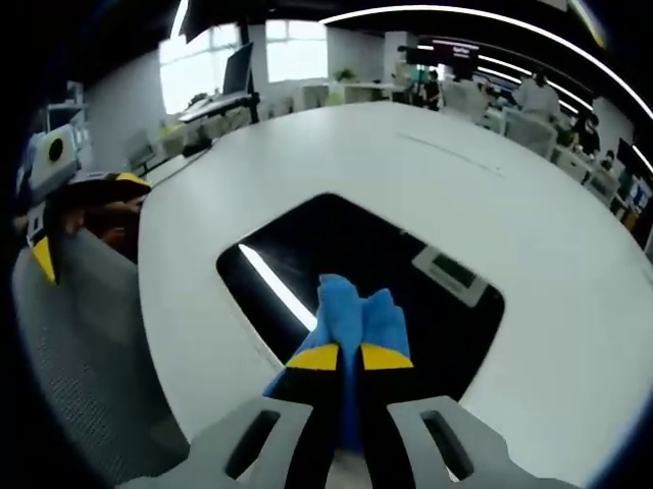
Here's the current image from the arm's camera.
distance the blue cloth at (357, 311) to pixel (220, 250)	15.6 cm.
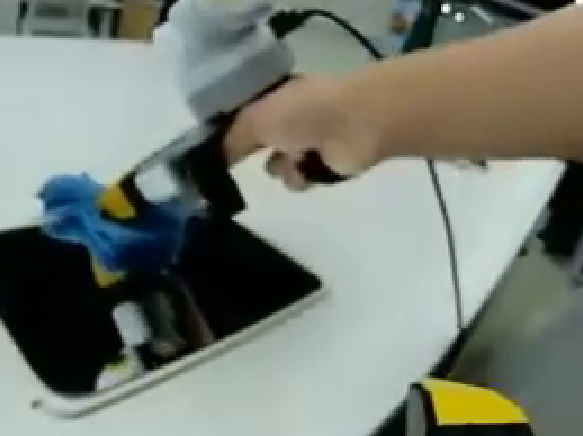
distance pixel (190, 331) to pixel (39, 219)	15.8 cm.
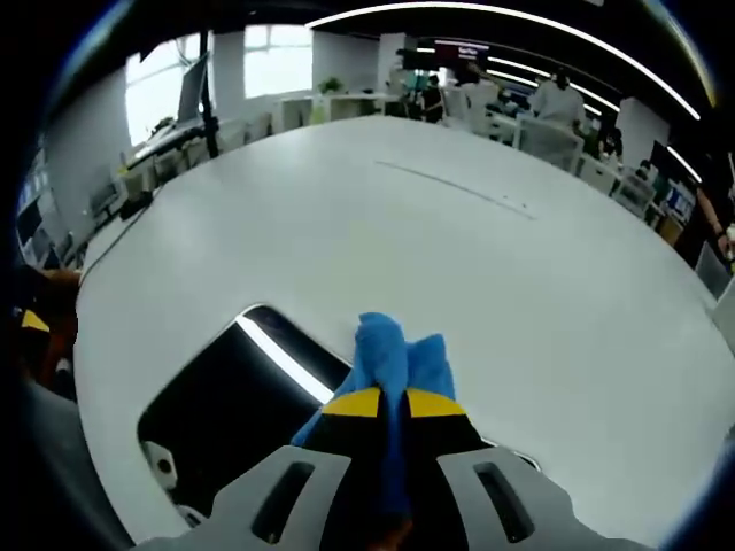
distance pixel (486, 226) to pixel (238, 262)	27.2 cm.
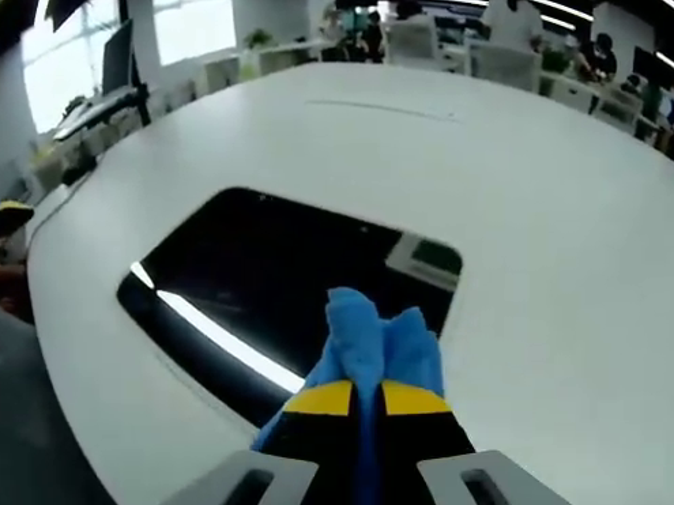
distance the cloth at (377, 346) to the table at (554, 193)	27.5 cm.
